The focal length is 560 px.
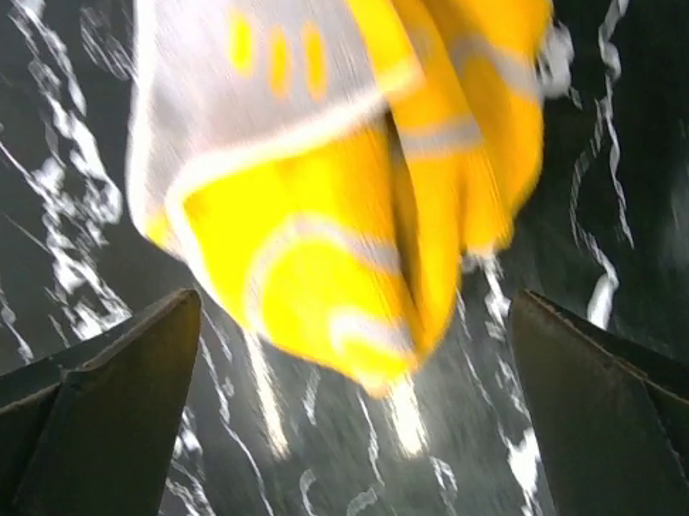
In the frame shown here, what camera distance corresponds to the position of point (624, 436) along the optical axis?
0.085 m

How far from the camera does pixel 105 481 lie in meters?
0.096

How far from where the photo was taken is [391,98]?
0.530 feet

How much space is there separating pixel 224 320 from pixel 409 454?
108 mm

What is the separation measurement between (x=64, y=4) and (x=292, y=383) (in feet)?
0.686

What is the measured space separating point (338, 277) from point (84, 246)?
0.554 feet

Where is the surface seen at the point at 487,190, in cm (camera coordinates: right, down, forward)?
(4.4, -2.1, 16.9)

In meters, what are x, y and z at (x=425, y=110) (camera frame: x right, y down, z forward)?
(0.024, -0.044, 0.162)

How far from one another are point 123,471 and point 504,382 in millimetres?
166

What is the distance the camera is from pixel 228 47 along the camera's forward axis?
210 mm

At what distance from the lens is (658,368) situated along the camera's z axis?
0.091 m

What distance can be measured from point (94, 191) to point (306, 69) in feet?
0.517

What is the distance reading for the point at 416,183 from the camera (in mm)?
170

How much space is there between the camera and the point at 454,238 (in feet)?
0.576

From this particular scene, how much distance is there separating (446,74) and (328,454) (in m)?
0.191

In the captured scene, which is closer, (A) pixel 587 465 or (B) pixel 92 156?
(A) pixel 587 465

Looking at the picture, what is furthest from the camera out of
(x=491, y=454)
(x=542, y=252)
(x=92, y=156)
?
(x=92, y=156)

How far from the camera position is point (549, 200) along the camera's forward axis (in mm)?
203

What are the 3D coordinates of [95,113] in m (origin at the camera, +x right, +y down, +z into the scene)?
(-0.121, -0.070, 0.267)

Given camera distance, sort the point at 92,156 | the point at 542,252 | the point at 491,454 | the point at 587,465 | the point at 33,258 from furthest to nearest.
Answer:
the point at 33,258 > the point at 92,156 > the point at 491,454 > the point at 542,252 > the point at 587,465

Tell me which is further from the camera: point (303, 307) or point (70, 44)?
point (70, 44)

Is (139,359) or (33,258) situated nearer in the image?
(139,359)

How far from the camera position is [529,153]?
184 millimetres
